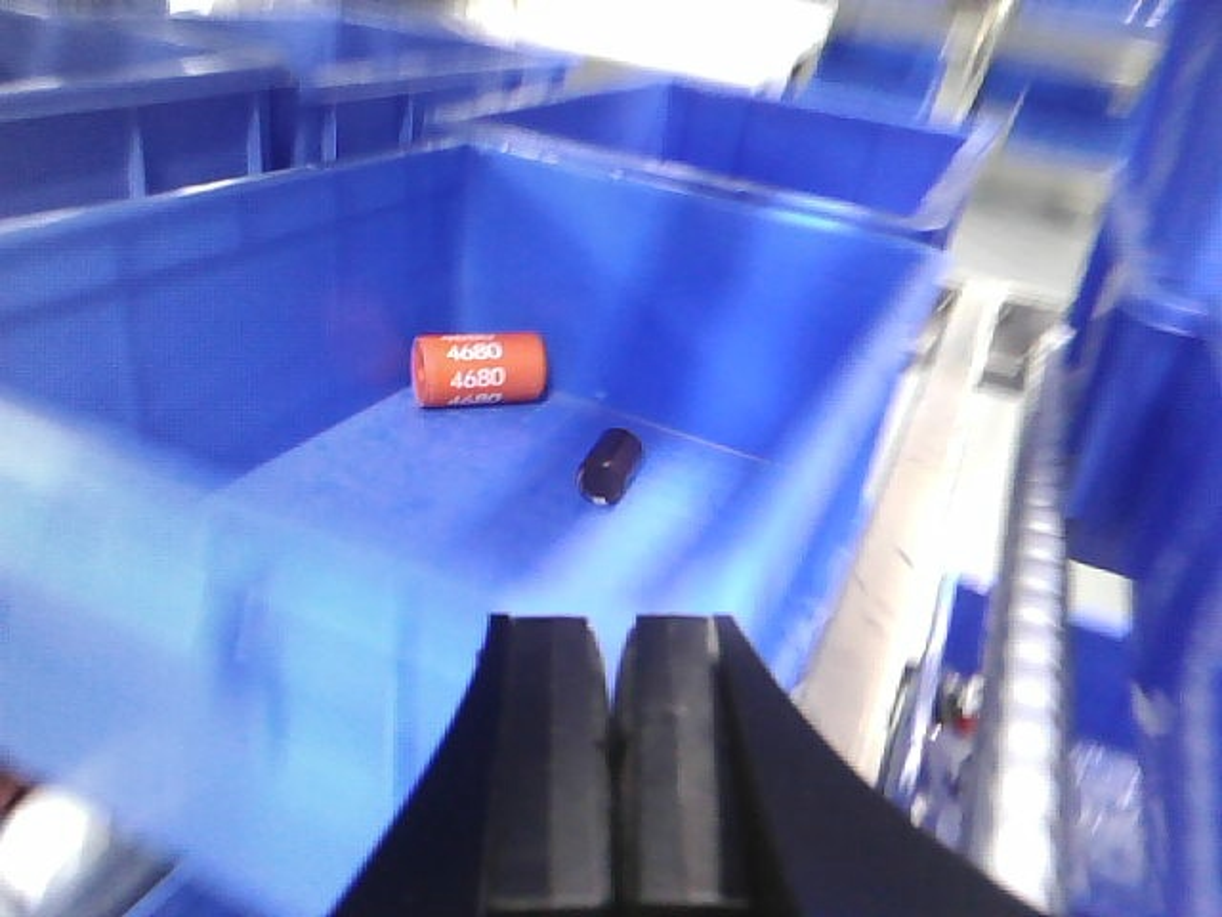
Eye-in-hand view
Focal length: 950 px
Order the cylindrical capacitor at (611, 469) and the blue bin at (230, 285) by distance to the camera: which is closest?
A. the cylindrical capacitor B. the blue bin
B
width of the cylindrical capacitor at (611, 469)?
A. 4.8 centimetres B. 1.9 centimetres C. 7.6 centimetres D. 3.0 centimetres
D
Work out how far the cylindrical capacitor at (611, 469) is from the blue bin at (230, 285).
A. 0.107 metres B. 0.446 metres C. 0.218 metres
C
